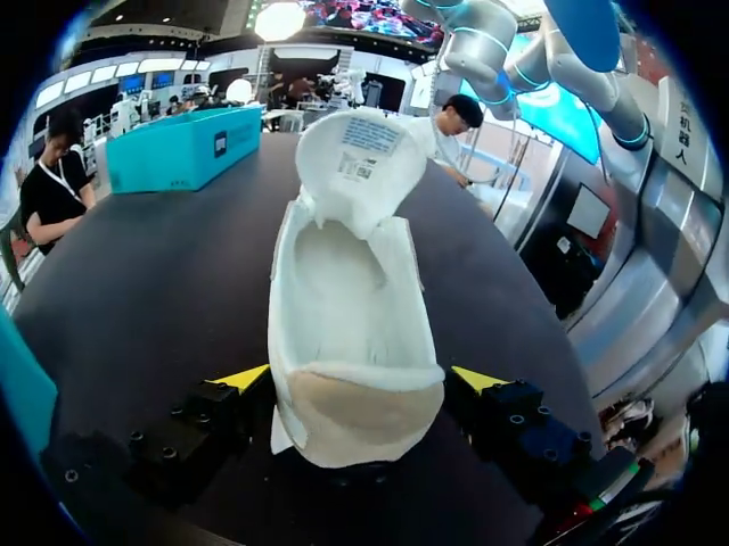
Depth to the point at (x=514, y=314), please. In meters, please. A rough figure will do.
roughly 0.28 m
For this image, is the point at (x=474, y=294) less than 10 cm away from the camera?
no
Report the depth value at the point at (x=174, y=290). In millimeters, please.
roughly 199 mm
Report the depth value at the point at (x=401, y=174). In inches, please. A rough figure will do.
roughly 5 in
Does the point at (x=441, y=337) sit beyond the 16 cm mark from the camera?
yes
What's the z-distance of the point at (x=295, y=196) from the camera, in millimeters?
roughly 396 mm
